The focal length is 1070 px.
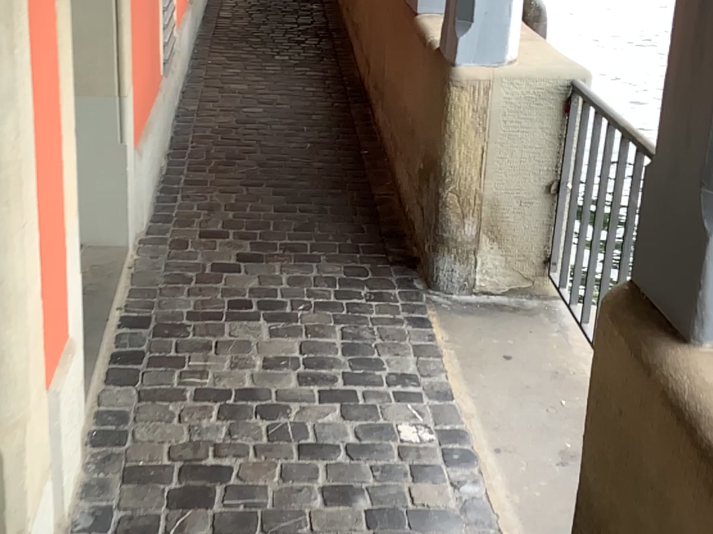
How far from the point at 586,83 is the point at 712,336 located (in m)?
1.92

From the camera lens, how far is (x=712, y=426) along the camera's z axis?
1385mm

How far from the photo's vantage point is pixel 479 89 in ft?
10.8

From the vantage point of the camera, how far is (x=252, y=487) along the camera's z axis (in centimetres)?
247

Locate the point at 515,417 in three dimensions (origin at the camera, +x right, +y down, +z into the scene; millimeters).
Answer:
(414, 389, 2833)

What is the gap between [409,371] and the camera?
302 centimetres

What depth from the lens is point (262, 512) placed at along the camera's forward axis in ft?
7.81

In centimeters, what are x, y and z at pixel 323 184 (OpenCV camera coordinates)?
(-14, -34, 444)

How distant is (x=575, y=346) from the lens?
10.7 feet

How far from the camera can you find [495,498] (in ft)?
8.22

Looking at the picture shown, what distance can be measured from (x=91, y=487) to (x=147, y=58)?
192 centimetres

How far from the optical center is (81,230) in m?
2.84

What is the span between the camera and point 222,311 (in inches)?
130

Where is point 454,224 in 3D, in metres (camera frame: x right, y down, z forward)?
(0.32, -0.14, 3.49)
